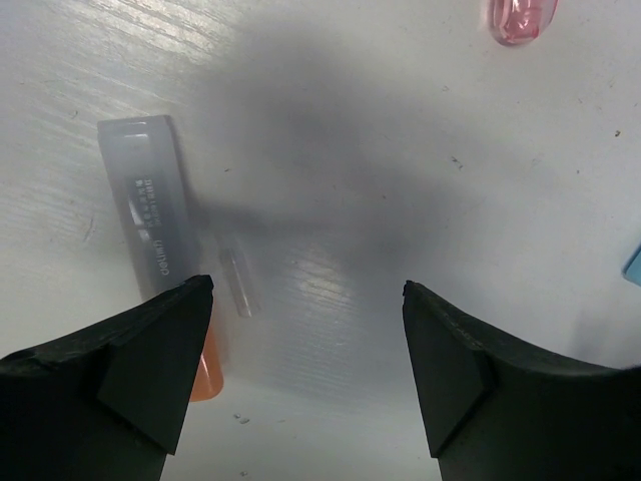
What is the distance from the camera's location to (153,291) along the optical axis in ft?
0.515

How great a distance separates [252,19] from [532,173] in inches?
5.22

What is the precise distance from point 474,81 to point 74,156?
15.2cm

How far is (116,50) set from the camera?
0.127 metres

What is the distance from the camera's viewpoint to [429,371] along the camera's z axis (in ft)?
0.360

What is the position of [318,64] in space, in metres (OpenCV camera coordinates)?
(-0.001, -0.064, 0.141)

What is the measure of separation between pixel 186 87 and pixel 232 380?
130mm

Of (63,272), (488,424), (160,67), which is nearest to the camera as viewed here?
(488,424)

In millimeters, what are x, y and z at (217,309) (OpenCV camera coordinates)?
(-45, 28, 171)

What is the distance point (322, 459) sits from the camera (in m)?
0.221

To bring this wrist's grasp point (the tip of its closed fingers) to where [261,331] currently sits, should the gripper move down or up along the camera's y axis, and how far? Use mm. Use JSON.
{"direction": "down", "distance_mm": 23}

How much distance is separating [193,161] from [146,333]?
72mm

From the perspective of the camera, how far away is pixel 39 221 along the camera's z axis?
0.143m

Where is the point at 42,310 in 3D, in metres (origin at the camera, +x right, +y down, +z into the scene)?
(-0.112, 0.027, 0.156)

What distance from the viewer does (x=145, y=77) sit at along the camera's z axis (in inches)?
5.19

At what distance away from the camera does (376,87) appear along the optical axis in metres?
0.148

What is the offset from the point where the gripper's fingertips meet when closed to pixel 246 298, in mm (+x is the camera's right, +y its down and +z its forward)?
(-26, 7, 22)

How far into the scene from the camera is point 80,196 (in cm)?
14.2

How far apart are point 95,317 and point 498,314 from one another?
190 millimetres

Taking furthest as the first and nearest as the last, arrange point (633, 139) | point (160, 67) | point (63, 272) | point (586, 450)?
point (633, 139)
point (63, 272)
point (160, 67)
point (586, 450)

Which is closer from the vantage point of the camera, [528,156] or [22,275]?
[22,275]

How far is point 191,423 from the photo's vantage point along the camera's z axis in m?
0.193

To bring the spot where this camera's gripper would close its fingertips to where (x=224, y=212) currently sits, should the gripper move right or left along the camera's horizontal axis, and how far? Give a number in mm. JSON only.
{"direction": "left", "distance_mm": 32}

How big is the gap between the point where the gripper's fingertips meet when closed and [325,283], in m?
0.028

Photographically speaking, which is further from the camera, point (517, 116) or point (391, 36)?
point (517, 116)

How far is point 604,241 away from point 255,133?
0.180 metres

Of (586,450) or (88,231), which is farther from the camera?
(88,231)
